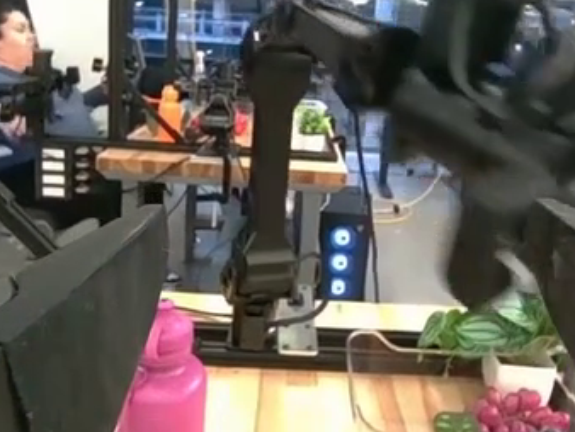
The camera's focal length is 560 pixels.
In the gripper's frame, the magenta bottle sits relative to its pointing line, up or down, at 0.30 m down.
The estimated depth of the magenta bottle from the camera is 0.43 m.
For alignment with the magenta bottle, the direction of travel is left.
